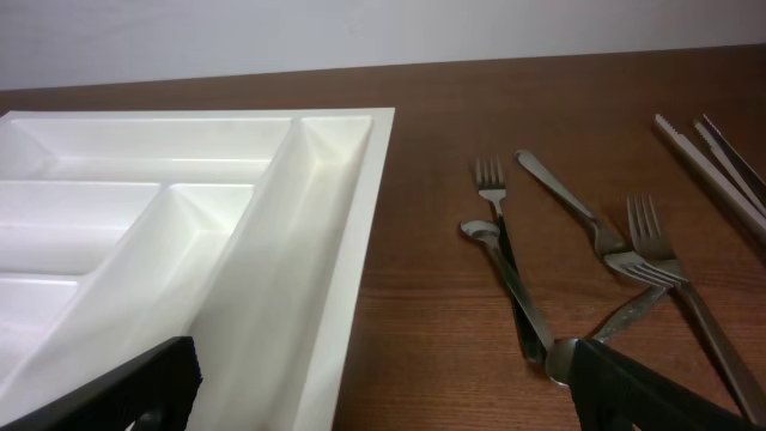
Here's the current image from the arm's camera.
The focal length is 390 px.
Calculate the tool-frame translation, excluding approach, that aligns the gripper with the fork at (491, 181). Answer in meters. Right 0.100 m, then down 0.048 m
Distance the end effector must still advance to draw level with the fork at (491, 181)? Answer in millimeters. Around 263 mm
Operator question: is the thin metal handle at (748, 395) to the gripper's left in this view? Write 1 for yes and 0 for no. 0
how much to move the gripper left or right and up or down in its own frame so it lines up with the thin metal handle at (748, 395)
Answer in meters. Right 0.197 m, then down 0.103 m
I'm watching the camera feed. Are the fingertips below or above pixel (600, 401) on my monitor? Above
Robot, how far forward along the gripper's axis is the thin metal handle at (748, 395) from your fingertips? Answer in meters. Around 0.078 m
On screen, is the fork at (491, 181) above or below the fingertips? Above
